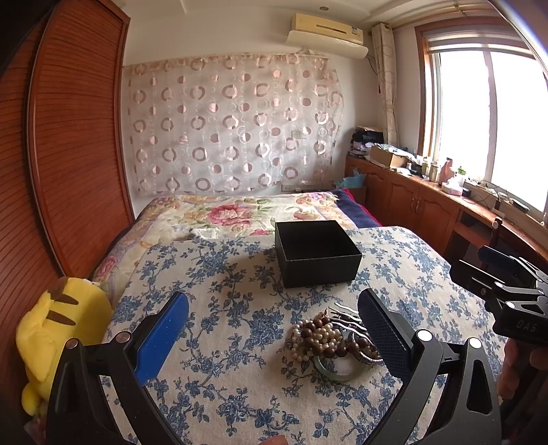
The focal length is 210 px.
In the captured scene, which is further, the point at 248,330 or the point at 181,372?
the point at 248,330

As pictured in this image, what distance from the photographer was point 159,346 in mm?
71

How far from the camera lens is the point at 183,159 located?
1.90 meters

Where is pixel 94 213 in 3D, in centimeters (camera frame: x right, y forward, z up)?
(-86.9, 74.3, 9.4)

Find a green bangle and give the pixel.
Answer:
[337, 373]

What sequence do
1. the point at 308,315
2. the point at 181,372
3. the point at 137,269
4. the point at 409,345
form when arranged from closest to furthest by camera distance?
the point at 409,345
the point at 181,372
the point at 308,315
the point at 137,269

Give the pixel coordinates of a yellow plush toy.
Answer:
(55, 339)

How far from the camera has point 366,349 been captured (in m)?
0.21

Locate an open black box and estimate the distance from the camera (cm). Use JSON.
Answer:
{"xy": [317, 252], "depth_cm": 41.0}

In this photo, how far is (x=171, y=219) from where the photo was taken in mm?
1127

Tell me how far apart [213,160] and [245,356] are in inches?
80.59

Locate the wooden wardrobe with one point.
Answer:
(69, 137)

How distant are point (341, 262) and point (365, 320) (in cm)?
22.6

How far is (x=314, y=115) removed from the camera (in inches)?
75.81

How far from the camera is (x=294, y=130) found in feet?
6.51

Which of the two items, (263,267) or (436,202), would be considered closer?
(263,267)

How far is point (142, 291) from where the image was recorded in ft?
1.00

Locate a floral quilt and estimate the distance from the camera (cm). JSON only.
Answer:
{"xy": [240, 212], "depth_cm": 127.5}

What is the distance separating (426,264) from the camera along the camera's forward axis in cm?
37.5

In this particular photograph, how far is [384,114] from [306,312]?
2301 millimetres

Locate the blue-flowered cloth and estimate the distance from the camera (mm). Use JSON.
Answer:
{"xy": [219, 359], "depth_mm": 216}

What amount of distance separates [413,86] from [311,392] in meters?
2.44

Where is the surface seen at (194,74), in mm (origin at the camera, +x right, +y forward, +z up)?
(-774, 1507, 1541)
